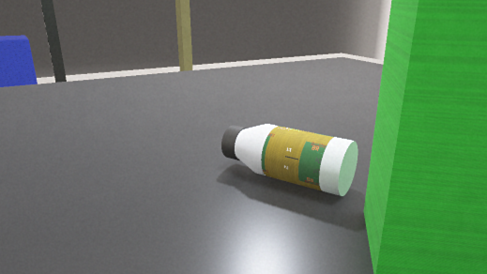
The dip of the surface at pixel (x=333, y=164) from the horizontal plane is 64 deg.
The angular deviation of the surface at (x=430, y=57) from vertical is 0 deg.
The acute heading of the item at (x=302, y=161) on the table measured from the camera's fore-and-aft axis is 57 deg.
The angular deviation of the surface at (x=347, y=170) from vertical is 0 deg.
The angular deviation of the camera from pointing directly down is 70 deg.
